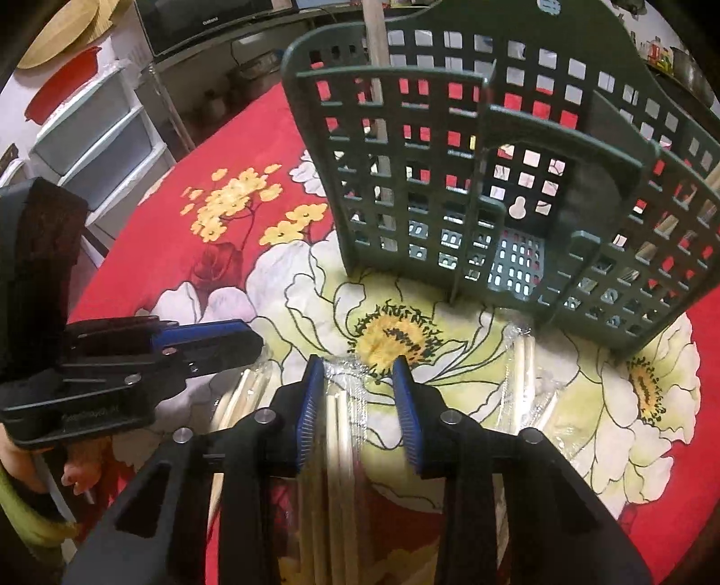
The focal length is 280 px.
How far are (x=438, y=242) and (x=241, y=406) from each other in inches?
4.72

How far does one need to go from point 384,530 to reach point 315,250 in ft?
0.50

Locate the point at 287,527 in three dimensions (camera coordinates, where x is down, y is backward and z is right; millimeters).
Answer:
(102, -87, -31)

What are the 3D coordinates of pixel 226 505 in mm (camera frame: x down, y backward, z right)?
(47, -44, -30)

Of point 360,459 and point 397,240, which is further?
point 397,240

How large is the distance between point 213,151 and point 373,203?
31.2cm

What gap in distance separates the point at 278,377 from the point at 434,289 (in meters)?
0.09

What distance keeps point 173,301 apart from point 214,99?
3.559 feet

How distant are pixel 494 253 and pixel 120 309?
0.908 ft

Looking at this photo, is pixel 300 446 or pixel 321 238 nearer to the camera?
pixel 300 446

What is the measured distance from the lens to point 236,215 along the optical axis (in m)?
0.20

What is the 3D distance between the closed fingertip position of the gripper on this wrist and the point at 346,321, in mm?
25

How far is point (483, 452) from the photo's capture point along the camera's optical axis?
6.0 centimetres

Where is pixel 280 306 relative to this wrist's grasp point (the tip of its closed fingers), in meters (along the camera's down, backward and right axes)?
(-0.031, -0.017, -0.043)

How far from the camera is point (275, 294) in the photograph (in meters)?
0.15

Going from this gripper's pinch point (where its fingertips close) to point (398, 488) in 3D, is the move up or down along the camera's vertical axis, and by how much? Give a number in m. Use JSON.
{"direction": "down", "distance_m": 0.042}

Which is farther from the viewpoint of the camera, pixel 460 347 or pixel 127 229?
pixel 127 229

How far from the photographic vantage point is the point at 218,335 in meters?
0.12

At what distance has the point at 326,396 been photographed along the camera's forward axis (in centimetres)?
11.7

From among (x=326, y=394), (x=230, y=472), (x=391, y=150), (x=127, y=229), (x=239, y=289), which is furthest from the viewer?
(x=127, y=229)

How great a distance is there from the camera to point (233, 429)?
2.71 inches

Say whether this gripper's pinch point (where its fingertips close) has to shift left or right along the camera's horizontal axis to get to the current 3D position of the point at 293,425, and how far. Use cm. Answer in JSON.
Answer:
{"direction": "left", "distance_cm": 2.1}

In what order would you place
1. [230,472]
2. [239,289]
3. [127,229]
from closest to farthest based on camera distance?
[230,472], [239,289], [127,229]

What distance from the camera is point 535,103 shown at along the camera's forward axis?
0.789ft

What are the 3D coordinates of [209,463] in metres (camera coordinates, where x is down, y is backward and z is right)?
(0.048, -0.060, -0.043)

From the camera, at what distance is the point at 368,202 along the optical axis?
0.364ft

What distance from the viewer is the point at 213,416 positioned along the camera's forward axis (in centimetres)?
11.9
